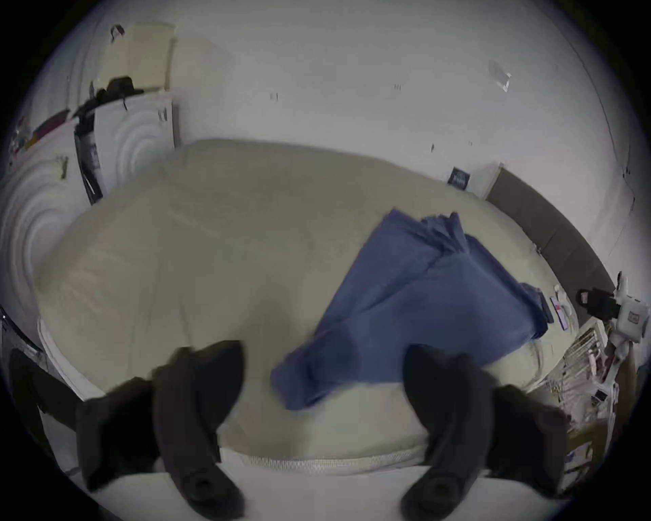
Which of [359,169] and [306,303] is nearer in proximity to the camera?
[306,303]

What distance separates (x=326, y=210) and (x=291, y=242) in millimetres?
140

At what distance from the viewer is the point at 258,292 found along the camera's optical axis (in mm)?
247

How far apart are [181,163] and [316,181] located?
1.702ft

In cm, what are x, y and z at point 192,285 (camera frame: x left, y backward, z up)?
(18.8, -22.8, -3.4)

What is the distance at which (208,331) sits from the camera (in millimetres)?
194

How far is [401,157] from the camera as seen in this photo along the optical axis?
3.359 feet

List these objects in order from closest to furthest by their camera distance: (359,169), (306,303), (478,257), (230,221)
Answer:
1. (306,303)
2. (230,221)
3. (478,257)
4. (359,169)

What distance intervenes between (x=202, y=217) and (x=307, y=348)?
318mm

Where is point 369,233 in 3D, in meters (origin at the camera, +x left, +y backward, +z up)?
(-0.090, -0.390, 0.057)

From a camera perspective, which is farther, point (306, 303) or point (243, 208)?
point (243, 208)

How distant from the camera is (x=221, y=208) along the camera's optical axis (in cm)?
35.6

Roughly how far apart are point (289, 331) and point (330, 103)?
1110mm

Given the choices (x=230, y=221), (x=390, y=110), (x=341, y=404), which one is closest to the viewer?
(x=341, y=404)

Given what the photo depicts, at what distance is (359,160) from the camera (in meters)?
0.869

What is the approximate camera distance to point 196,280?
235 mm

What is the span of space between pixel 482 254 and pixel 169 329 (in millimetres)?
646

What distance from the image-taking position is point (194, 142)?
2.519 feet

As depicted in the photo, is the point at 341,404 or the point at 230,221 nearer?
the point at 341,404

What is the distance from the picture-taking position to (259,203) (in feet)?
1.290

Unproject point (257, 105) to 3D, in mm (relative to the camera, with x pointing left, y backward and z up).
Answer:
(377, -792, 866)

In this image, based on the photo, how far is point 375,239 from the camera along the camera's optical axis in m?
0.369

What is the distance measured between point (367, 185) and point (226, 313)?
565mm
